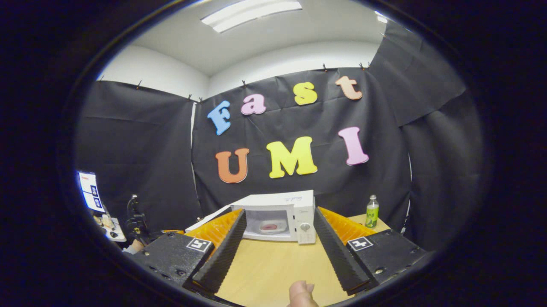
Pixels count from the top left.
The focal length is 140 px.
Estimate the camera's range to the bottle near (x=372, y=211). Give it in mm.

Around 474 millimetres.

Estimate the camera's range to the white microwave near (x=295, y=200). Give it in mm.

Around 607 millimetres.

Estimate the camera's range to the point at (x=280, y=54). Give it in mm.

Around 1451 millimetres.

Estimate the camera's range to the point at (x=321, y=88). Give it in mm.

Around 999 millimetres.

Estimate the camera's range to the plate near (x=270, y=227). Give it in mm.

Around 653 millimetres.

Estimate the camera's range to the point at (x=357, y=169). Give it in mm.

Around 830 millimetres.

